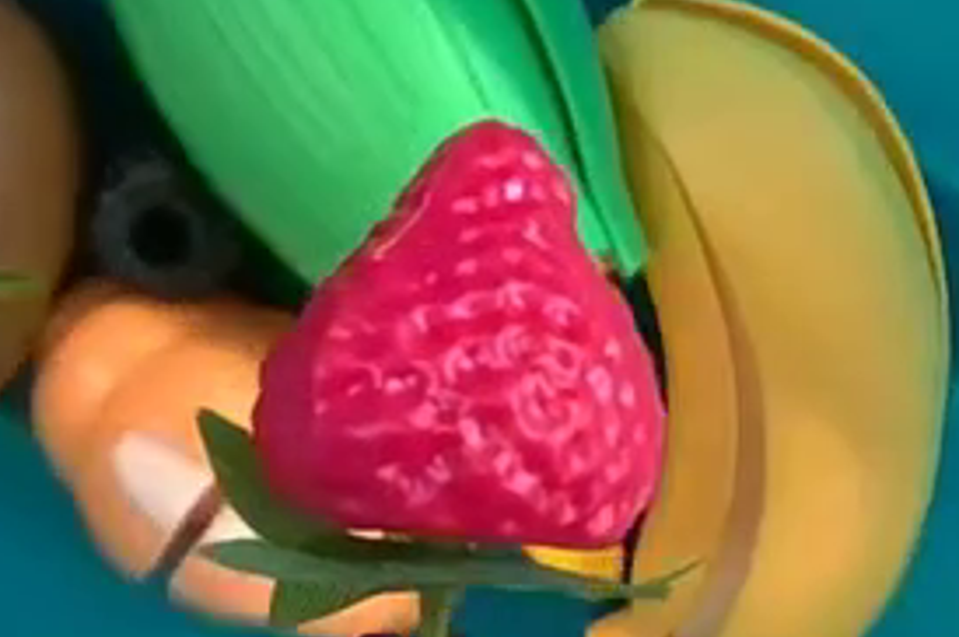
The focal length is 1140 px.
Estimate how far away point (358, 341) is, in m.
0.087
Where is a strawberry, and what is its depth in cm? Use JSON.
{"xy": [456, 418], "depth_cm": 8.5}
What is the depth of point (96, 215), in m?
0.152
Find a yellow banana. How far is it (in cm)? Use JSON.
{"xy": [768, 155], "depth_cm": 13.2}
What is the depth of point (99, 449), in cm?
15.4
